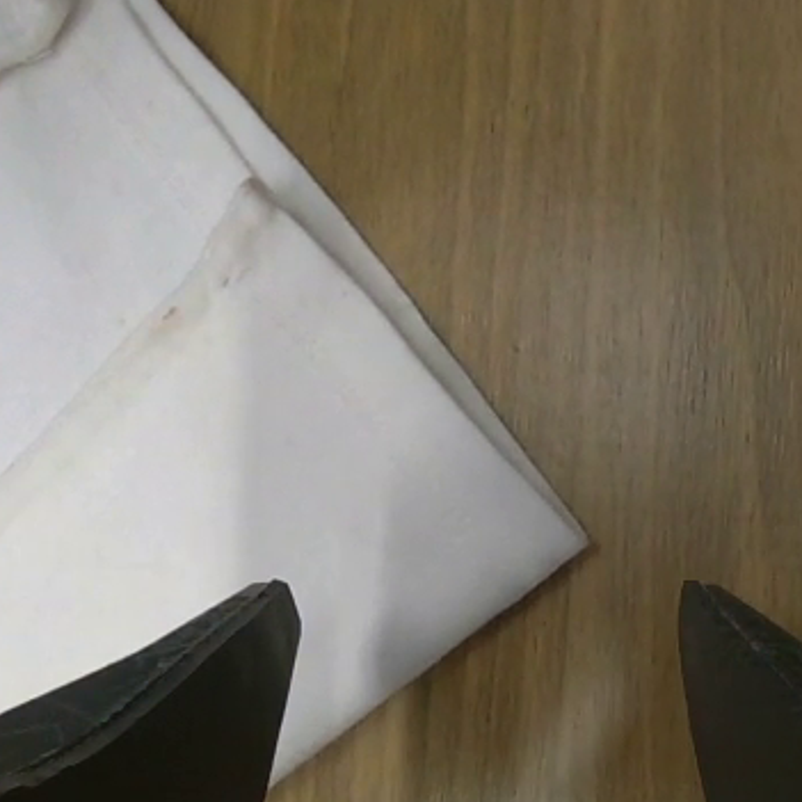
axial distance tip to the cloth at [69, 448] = 6 centimeters.
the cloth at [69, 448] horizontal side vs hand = Left.
